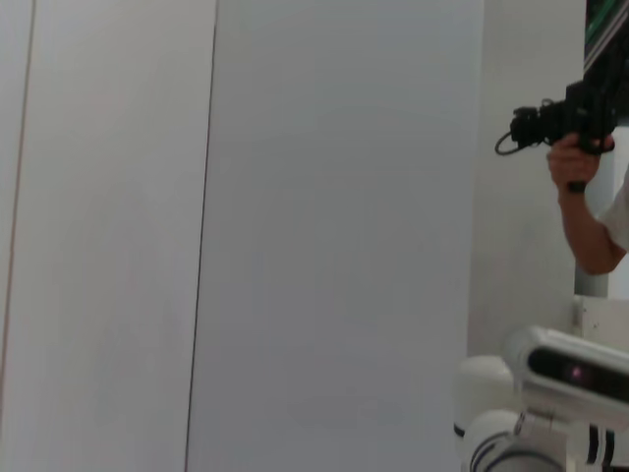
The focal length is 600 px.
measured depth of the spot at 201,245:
88.3 centimetres
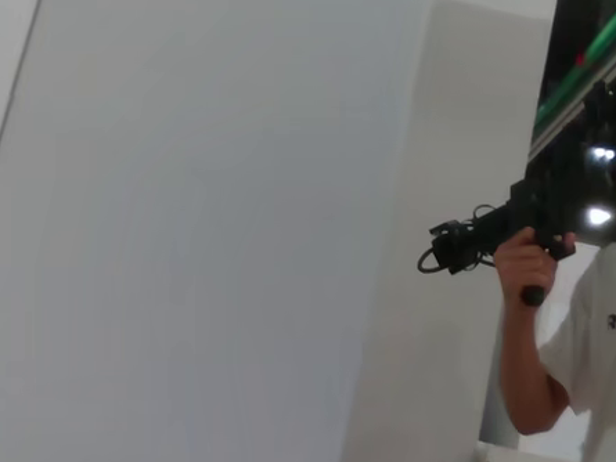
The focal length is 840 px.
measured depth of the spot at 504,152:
205.6 centimetres
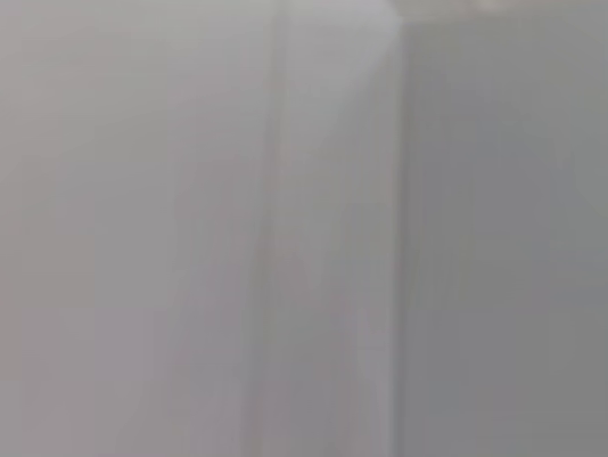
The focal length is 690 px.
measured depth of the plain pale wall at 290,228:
79.2 centimetres
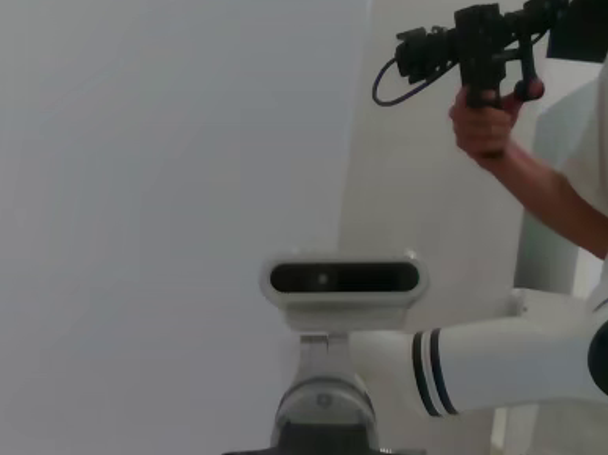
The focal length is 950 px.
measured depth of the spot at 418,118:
202.9 centimetres
